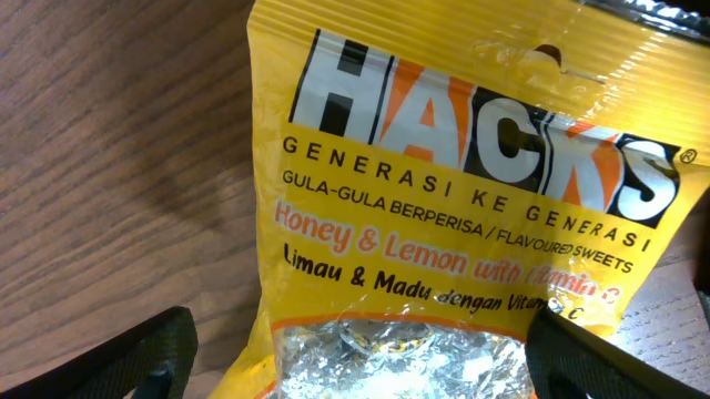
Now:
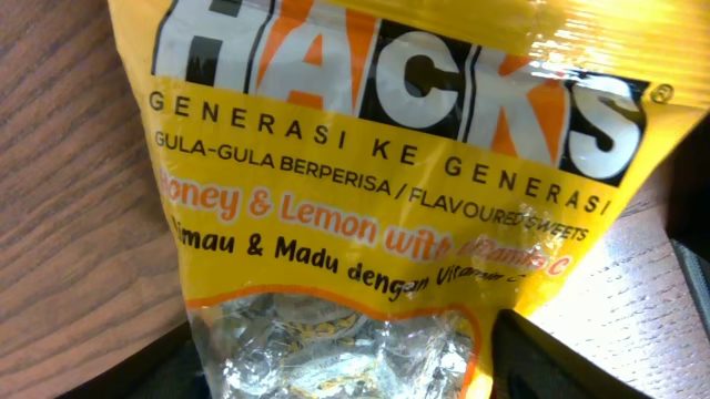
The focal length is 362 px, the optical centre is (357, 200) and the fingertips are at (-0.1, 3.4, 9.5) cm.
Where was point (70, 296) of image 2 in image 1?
[134, 305]
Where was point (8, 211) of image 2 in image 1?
[92, 223]
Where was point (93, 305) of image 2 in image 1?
[153, 314]
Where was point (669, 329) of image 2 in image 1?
[692, 374]
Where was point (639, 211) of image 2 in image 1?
[670, 263]
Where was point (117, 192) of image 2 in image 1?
[196, 214]
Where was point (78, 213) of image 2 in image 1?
[156, 229]
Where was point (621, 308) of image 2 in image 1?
[648, 351]
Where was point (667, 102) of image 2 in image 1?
[691, 162]
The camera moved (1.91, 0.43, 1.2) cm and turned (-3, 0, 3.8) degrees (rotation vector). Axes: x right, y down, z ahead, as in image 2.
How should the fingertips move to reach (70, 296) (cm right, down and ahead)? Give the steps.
Match in image 1: (134, 305)
Lens distortion: small
With the camera's turn undone = (134, 305) rotated by (3, 0, -3.8) degrees = (144, 299)
Parallax in x = 144 - 70 = 74 px
Pixels from centre = 144 - 357 = -213 px
Depth = (focal length * move right - pixels from centre * move ahead) / parallax = (362 * 1.91 - (-213) * 1.2) / 74 = (691.42 - (-255.6)) / 74 = 947.02 / 74 = 12.8 cm
Right of the camera ~ -10.3 cm
Down from the camera ~ 3.5 cm
Offset = (right, down, depth) - fingertips = (-10.3, 3.5, 12.8) - (-0.1, 3.4, 9.5) = (-10.2, 0.1, 3.3) cm
Would the fingertips close on that exact spot? no
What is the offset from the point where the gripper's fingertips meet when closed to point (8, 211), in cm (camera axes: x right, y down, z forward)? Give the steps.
Match in image 1: (92, 223)
Lens distortion: small
With the camera's turn undone = (92, 223) rotated by (3, 0, -3.8) degrees = (94, 221)
Parallax in x = 94 - 8 = 86 px
Pixels from centre = 94 - 357 = -263 px
Depth = (focal length * move right - pixels from centre * move ahead) / parallax = (362 * 1.91 - (-263) * 1.2) / 86 = (691.42 - (-315.6)) / 86 = 1007.02 / 86 = 11.7 cm
Right of the camera ~ -11.5 cm
Down from the camera ~ 0.4 cm
Offset = (right, down, depth) - fingertips = (-11.5, 0.4, 11.7) - (-0.1, 3.4, 9.5) = (-11.4, -3.0, 2.2) cm
Would the fingertips close on that exact spot? no
